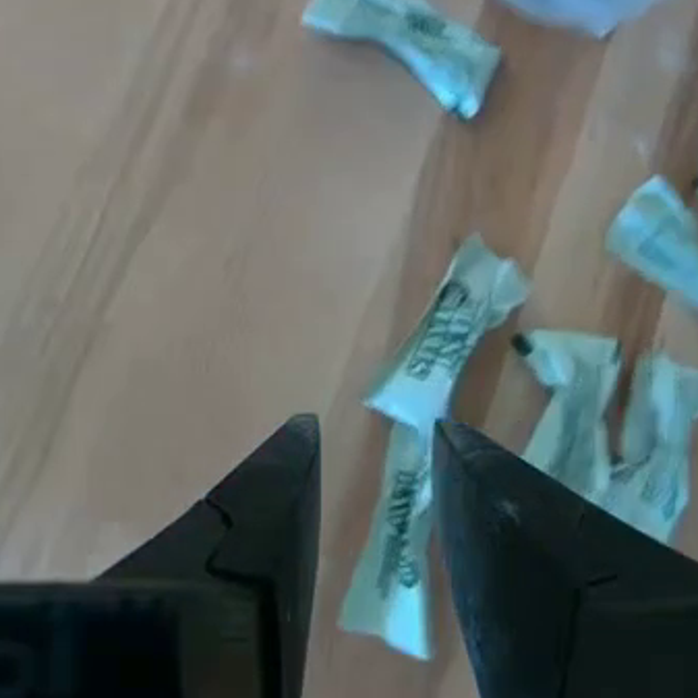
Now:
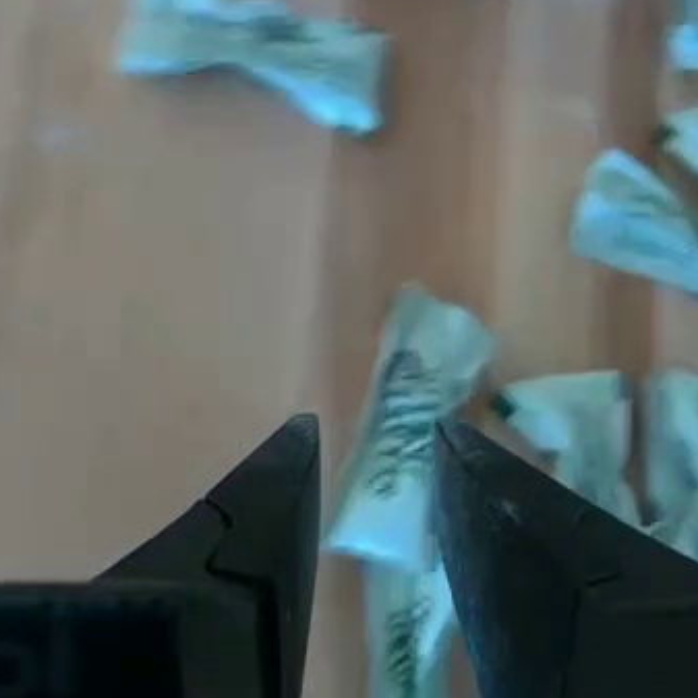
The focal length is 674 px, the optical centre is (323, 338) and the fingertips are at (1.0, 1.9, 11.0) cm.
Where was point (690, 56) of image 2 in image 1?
out of view
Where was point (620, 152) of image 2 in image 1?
[660, 181]
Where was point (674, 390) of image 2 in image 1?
[657, 369]
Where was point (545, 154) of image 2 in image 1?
[603, 169]
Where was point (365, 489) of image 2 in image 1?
[407, 369]
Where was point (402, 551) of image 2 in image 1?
[422, 423]
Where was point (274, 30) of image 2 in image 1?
[419, 23]
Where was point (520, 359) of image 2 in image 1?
[545, 313]
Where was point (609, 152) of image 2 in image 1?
[651, 179]
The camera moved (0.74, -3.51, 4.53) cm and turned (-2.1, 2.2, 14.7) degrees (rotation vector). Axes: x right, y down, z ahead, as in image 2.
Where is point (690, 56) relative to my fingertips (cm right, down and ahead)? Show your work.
Same point in image 1: out of view, so can't triangulate
Depth by eye ≈ 17.4 cm
Right of the camera ≈ 9.6 cm
Down from the camera ≈ -7.4 cm
Offset = (right, down, depth) - fingertips = (9.6, -7.4, 17.4) - (1.0, 1.9, 11.0) = (8.6, -9.3, 6.4) cm
Between the fingers? no
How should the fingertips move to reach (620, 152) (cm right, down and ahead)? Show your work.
Same point in image 1: (660, 181)
Lens distortion: small
With the camera's turn undone = (660, 181) rotated by (2.1, -2.2, -14.7) degrees = (579, 81)
Shift in y = 81 - 152 = -71 px
Pixels from centre = 81 - 338 = -257 px
Depth = (focal length · move down - pixels from centre · move ahead) / shift = (674 · (-3.51) - (-257) · 4.53) / (-71) = (-2365.74 - (-1164.21)) / (-71) = -1201.53 / (-71) = 16.9 cm
Right of the camera = (x - centre x) · depth / focal length = (620 - 323) · 16.9 / 674 = 7.4 cm
Down from the camera = (y - centre y) · depth / focal length = (152 - 338) · 16.9 / 674 = -4.7 cm
Offset = (right, down, depth) - fingertips = (7.4, -4.7, 16.9) - (1.0, 1.9, 11.0) = (6.4, -6.6, 5.9) cm
Between the fingers? no
